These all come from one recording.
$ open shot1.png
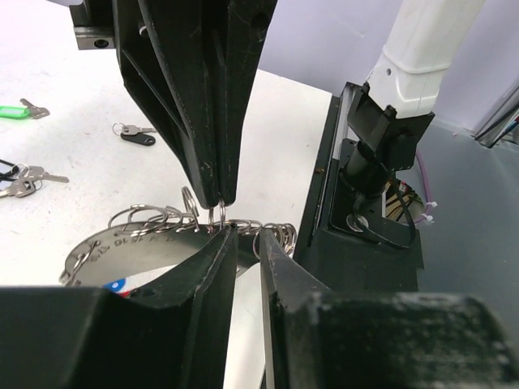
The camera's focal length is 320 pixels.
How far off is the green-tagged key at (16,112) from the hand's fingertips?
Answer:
44.5 centimeters.
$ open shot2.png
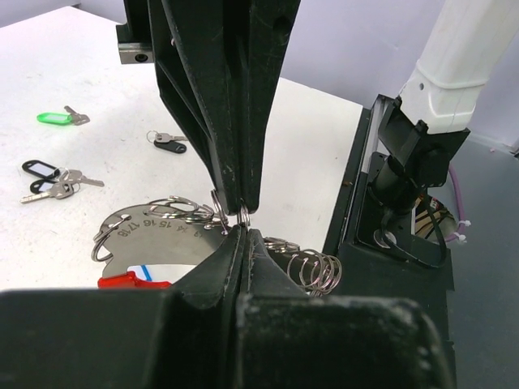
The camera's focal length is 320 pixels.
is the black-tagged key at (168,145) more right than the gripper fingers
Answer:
No.
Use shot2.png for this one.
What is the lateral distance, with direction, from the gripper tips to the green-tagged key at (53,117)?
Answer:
Left: 29.4 centimeters.
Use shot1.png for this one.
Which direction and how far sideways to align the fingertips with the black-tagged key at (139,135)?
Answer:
Left: 16.5 centimeters.
